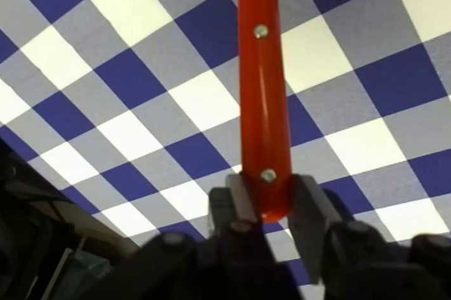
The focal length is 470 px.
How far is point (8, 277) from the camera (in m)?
1.210
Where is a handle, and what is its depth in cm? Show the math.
Position in the image: (263, 95)
Edge pixels: (240, 100), (285, 96)
Apparent size = √((285 − 240)² + (100 − 96)²) = 45 px
Actual size ≈ 1.6 cm
Distance = focal length × actual size / apparent size = 470 × 1.6 / 45 = 16.7 cm
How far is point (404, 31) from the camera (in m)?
0.271
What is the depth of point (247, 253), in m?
0.116
